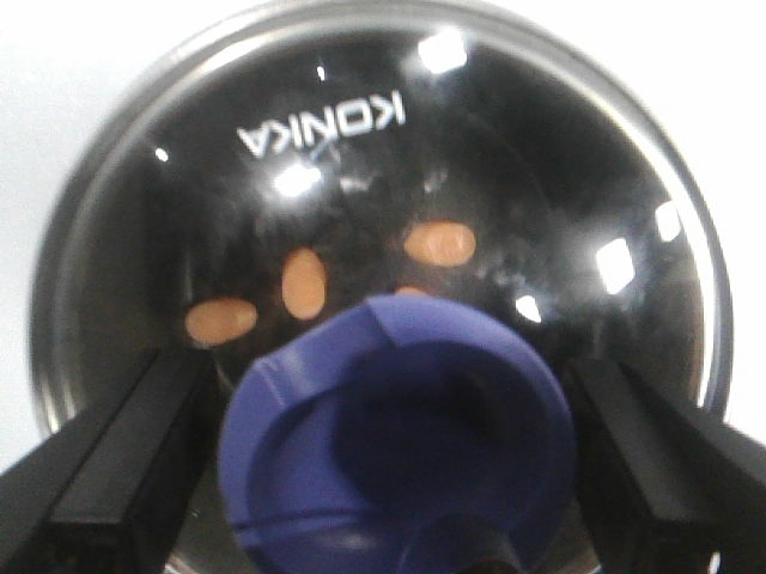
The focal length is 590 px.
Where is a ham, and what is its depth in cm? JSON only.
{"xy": [442, 243], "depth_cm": 22.6}
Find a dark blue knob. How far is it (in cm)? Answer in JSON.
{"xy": [401, 437], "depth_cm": 9.9}
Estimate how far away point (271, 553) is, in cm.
9.9
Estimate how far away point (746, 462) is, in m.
0.073
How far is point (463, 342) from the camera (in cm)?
9.3
